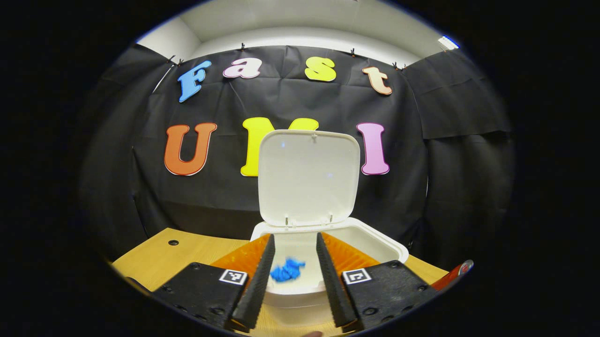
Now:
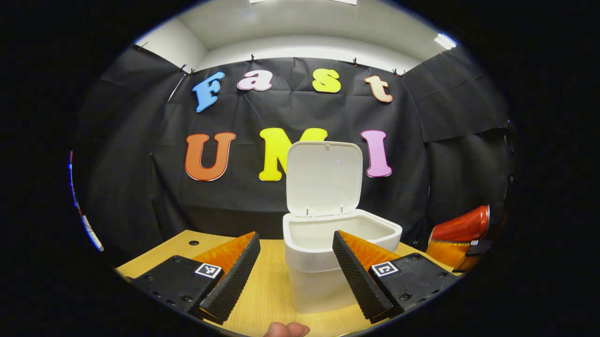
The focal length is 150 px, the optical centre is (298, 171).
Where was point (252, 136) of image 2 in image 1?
[234, 127]
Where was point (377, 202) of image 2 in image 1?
[373, 201]
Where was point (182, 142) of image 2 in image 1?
[162, 133]
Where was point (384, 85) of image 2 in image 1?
[383, 77]
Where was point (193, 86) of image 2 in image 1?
[178, 76]
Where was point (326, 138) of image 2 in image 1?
[316, 129]
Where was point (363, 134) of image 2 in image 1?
[358, 126]
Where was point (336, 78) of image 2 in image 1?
[331, 67]
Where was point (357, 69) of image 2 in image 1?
[354, 59]
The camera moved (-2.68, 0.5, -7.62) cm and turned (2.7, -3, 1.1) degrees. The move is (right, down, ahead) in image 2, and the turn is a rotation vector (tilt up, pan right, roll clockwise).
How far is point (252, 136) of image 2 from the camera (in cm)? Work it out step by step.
Same point in image 1: (234, 127)
Lens distortion: too large to triangulate
Depth: about 67.5 cm
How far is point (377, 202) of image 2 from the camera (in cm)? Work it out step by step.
Same point in image 1: (373, 201)
Lens distortion: too large to triangulate
Depth: about 71.9 cm
